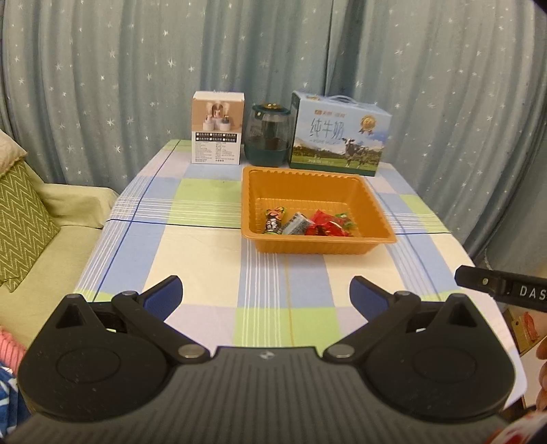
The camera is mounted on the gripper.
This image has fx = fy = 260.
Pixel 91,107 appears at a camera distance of 29.7in.
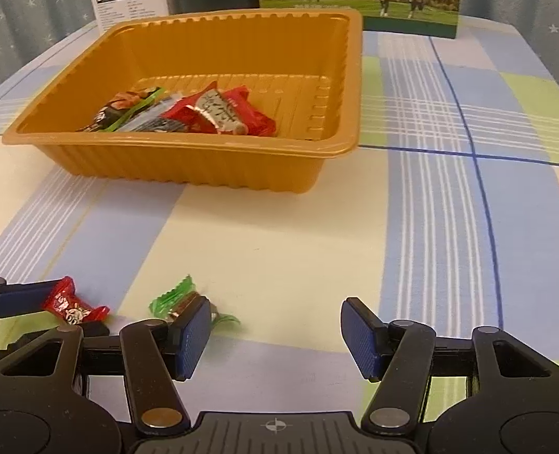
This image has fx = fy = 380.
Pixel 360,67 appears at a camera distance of 9.9in.
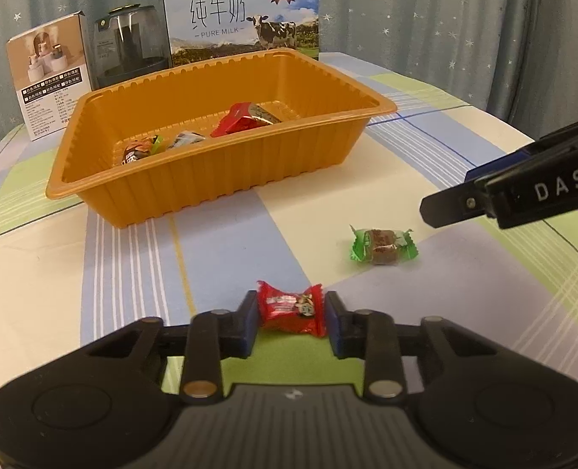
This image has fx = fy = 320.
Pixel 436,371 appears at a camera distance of 2.7in.
